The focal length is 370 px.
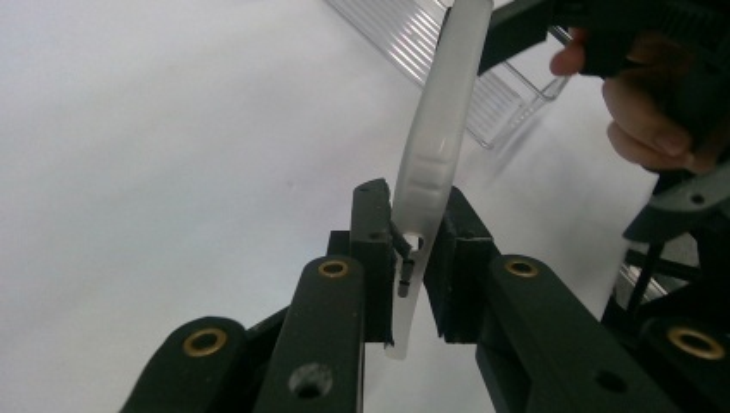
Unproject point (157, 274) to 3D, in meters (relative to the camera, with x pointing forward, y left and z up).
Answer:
(0.207, 0.115, -0.038)

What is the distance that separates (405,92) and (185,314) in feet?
0.800

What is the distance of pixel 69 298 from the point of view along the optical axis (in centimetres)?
18.9

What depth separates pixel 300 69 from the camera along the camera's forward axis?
299 millimetres

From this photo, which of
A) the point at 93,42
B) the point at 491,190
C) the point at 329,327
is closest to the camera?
the point at 329,327

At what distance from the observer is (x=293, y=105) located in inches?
11.16

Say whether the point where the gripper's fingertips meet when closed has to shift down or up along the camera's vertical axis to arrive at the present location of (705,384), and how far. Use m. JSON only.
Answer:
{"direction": "down", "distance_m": 0.017}

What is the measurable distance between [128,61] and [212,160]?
9.3 cm

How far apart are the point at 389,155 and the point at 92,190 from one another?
0.198 metres

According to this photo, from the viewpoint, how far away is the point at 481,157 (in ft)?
1.078

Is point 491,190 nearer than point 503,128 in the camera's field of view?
Yes

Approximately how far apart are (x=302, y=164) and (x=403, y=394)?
0.541ft

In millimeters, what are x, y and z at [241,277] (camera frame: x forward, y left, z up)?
(221, 72, -43)

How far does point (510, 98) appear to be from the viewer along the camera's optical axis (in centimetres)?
37.2

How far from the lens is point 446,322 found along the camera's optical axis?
0.272 feet

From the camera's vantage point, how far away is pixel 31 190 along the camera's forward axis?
0.663ft

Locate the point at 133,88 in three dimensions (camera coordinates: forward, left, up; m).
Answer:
(0.245, 0.152, 0.078)

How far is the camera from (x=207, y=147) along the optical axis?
246mm

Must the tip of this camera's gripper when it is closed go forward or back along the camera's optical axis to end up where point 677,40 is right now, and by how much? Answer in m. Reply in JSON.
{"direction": "forward", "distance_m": 0.041}

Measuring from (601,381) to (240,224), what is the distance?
0.706 ft

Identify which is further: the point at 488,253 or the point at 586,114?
the point at 586,114

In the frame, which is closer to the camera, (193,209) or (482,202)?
(193,209)

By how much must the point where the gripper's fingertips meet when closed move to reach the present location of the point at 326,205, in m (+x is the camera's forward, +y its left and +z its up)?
(0.147, 0.036, 0.007)

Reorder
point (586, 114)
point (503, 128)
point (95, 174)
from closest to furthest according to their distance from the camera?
point (95, 174)
point (503, 128)
point (586, 114)

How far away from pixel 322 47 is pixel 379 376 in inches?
10.19

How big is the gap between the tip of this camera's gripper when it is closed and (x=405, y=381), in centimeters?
15.6

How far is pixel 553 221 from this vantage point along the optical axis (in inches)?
12.95
